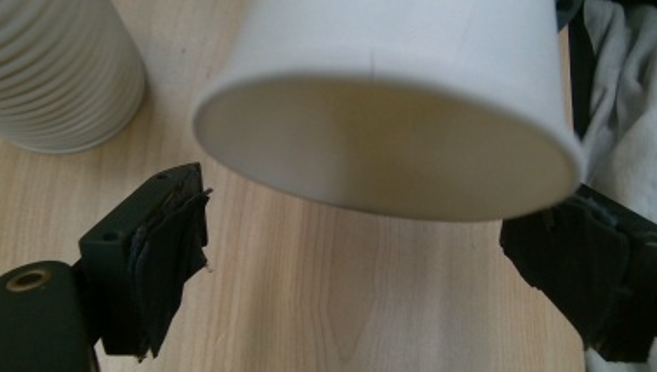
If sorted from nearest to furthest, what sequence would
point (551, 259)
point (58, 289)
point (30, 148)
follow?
point (58, 289) < point (551, 259) < point (30, 148)

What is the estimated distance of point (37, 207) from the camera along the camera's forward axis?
16.1 centimetres

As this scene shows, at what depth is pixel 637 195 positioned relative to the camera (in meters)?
0.197

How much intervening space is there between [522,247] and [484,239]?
11.1 centimetres

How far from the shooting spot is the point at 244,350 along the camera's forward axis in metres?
0.168

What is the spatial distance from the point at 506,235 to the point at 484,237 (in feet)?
0.349

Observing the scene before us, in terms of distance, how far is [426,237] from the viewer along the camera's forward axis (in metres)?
0.194

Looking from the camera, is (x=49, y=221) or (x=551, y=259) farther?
(x=49, y=221)

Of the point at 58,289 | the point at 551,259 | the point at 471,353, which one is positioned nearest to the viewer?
the point at 58,289

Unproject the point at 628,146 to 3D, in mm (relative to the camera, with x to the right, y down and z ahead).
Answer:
(164, -21, 210)

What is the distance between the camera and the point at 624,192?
20.2 cm

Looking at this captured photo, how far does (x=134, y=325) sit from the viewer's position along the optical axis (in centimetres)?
6.9

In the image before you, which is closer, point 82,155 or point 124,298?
point 124,298

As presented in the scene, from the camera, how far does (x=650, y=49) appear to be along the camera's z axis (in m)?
0.244

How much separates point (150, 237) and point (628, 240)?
3.40 inches

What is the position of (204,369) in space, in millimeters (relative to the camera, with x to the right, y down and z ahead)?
(-54, 80, 163)

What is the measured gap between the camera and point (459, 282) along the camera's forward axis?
0.193m

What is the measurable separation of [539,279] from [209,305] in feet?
0.437

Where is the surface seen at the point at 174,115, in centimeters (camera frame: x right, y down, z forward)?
(-7.5, -3.4, 18.0)

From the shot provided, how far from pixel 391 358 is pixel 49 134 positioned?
177 mm

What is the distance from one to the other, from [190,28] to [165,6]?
17 mm

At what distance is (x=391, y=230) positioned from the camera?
19.1 cm

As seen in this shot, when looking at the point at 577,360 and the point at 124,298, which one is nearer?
the point at 124,298
